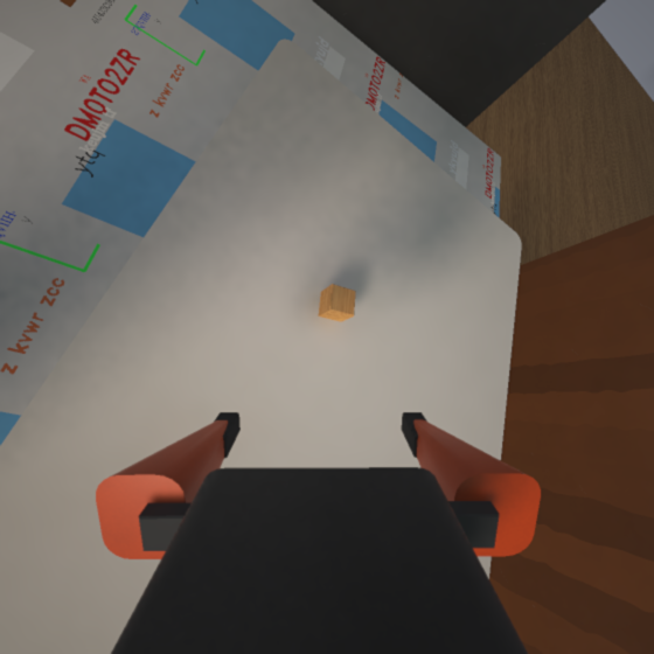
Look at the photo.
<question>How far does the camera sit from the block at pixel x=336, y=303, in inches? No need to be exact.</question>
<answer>10 in</answer>
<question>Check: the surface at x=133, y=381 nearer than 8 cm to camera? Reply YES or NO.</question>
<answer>NO</answer>
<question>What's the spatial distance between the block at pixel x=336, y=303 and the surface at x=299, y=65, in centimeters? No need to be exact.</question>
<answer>26 cm</answer>
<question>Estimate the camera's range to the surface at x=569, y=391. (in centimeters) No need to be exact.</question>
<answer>54 cm</answer>
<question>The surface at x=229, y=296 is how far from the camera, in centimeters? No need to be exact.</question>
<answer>24 cm</answer>
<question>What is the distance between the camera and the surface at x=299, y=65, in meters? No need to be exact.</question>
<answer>0.32 m</answer>
